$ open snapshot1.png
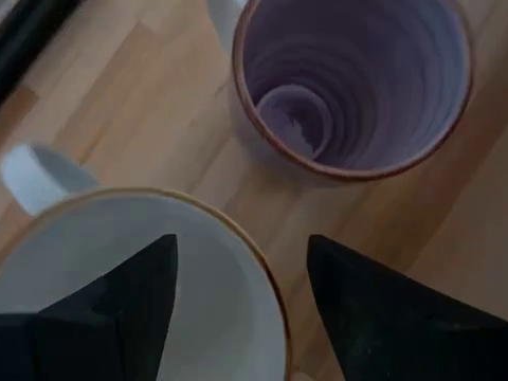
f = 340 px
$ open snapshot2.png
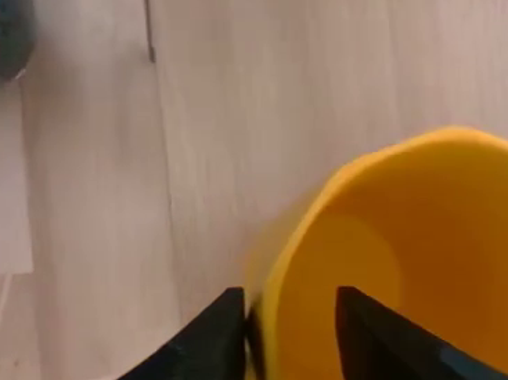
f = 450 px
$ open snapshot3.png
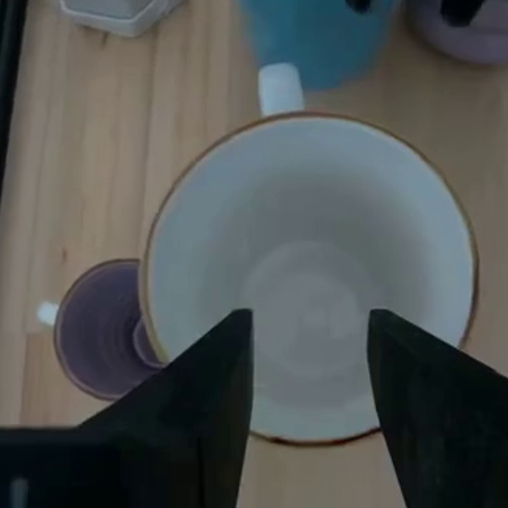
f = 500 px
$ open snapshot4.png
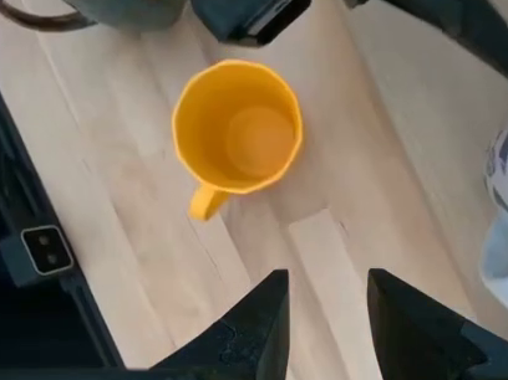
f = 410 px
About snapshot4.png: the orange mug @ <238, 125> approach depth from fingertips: 0.27 m
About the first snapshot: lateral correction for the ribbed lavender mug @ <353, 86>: Right
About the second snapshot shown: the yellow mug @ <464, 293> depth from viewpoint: 0.15 m
